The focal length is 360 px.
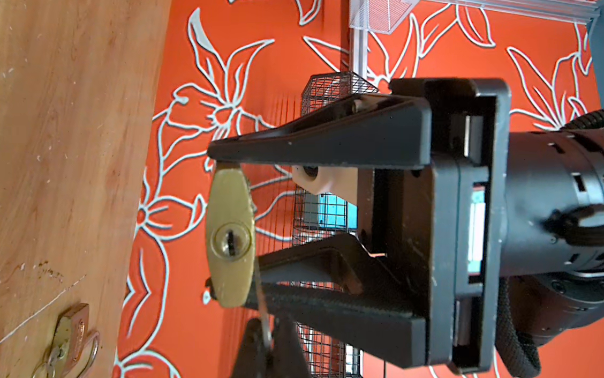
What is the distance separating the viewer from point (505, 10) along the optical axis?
32.33 inches

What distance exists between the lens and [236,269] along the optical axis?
13.1 cm

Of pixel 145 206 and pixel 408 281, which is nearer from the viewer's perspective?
pixel 408 281

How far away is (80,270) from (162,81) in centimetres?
38.4

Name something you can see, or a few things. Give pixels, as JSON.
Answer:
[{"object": "thin silver key", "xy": [262, 303]}]

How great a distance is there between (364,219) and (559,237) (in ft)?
0.248

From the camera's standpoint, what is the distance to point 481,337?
0.146 m

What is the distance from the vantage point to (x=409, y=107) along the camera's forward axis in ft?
0.390

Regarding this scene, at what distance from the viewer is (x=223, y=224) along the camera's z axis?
128 mm

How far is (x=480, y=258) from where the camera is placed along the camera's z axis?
0.136m

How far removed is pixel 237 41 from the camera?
694 mm

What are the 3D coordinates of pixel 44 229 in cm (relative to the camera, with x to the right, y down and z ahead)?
(-22.3, 3.2, 30.0)

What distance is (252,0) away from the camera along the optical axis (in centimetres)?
70.7

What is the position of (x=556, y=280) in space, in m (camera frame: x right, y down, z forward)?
(0.119, 0.038, 0.193)

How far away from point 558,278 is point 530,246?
64 millimetres

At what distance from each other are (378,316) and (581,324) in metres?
0.134

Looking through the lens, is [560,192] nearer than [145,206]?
Yes

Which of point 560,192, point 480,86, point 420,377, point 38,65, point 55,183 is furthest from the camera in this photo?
point 420,377
